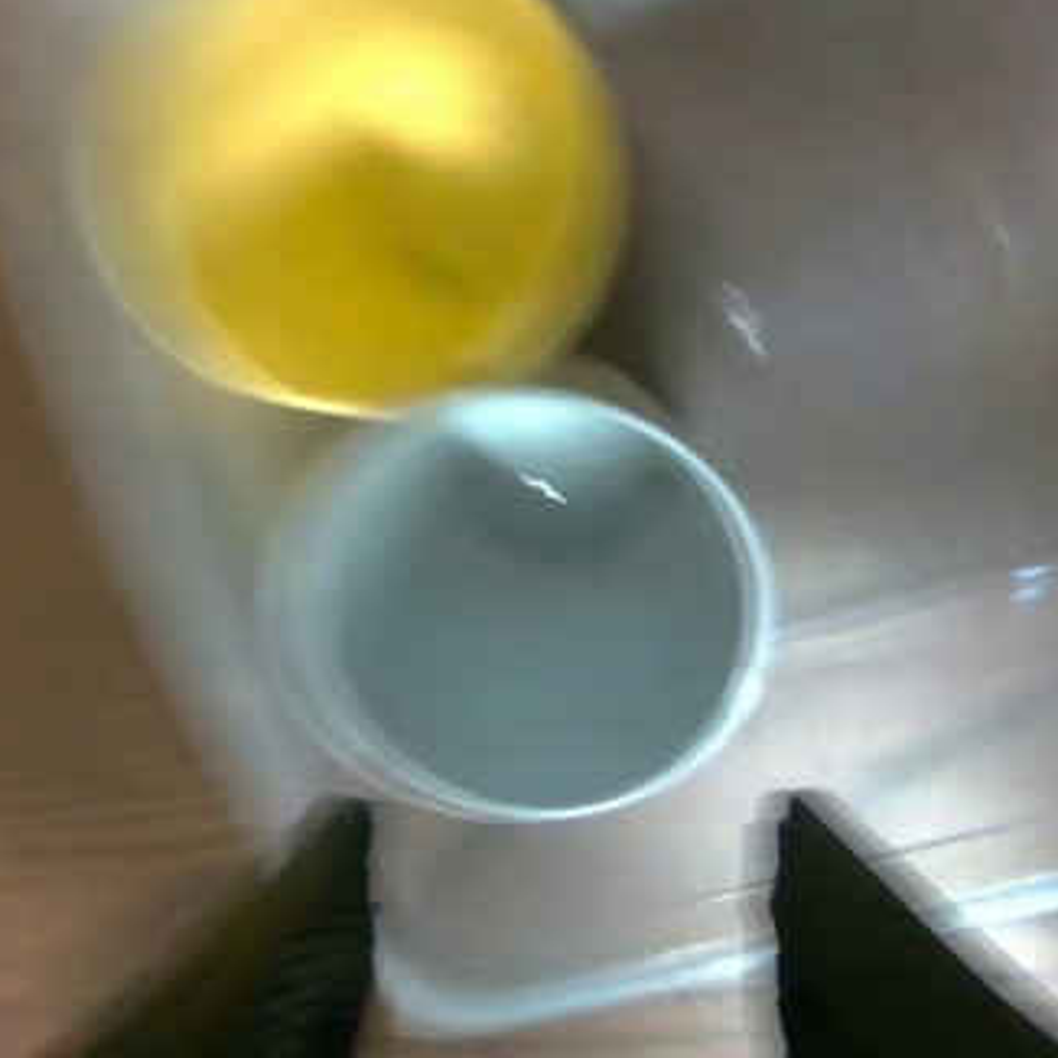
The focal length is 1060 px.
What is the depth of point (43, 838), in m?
0.307
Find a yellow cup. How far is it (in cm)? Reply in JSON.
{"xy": [356, 161], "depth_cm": 23.0}
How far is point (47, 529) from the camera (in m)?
0.288
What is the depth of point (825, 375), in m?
0.253
